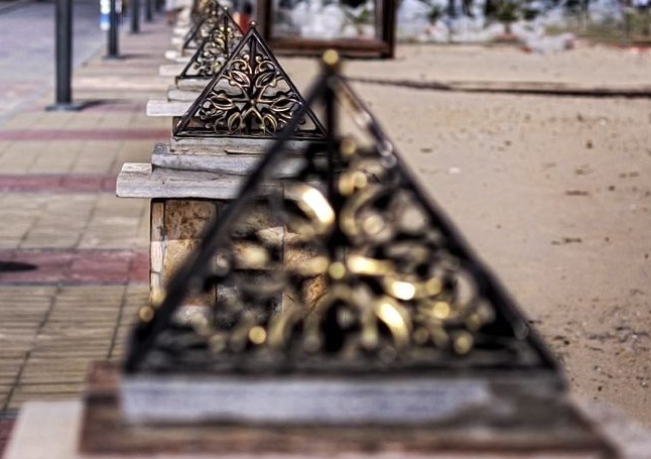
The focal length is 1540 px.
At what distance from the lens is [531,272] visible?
1011cm

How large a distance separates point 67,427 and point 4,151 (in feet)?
42.2

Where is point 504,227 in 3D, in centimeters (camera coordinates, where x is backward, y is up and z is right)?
(-1202, 1, 139)

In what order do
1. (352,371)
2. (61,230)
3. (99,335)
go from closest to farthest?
(352,371) → (99,335) → (61,230)

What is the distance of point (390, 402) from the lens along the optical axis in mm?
2008

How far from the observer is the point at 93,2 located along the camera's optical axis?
64.5m

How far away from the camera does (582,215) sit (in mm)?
12744

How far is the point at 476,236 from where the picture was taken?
11.6 meters

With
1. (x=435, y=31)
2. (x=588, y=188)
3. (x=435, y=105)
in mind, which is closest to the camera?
(x=588, y=188)

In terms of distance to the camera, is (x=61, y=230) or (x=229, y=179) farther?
(x=61, y=230)

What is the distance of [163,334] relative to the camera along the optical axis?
81.0 inches

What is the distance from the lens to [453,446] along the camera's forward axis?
195cm

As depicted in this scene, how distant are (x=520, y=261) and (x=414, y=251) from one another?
8378 millimetres

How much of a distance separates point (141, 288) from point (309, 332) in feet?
22.5

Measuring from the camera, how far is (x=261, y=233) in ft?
18.9

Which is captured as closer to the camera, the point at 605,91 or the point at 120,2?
the point at 605,91

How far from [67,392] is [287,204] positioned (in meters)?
4.21

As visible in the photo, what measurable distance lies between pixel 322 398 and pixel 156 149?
159 inches

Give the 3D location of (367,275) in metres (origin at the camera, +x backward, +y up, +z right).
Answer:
(-2.15, -0.06, 0.06)

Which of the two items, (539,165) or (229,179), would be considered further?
(539,165)

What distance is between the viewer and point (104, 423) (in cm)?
201

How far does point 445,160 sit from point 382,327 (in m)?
14.3

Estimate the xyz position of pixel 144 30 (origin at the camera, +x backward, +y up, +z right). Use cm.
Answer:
(-4344, 559, -510)
